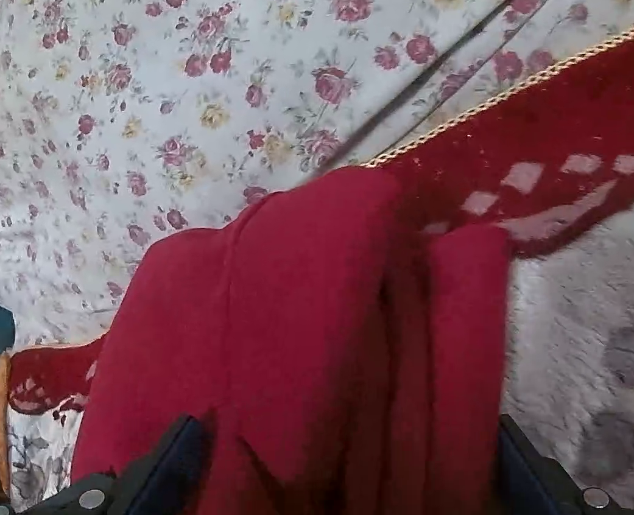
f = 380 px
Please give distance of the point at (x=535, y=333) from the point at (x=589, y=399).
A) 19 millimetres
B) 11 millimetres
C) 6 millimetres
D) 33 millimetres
D)

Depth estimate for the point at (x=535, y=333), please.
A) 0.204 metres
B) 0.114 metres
B)

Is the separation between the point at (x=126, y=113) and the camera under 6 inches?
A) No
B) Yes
A)

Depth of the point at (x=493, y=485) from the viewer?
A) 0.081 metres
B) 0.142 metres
A)

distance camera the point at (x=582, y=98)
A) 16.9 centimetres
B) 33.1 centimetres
A)

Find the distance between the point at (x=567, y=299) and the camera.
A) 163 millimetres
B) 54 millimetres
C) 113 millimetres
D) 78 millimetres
C)

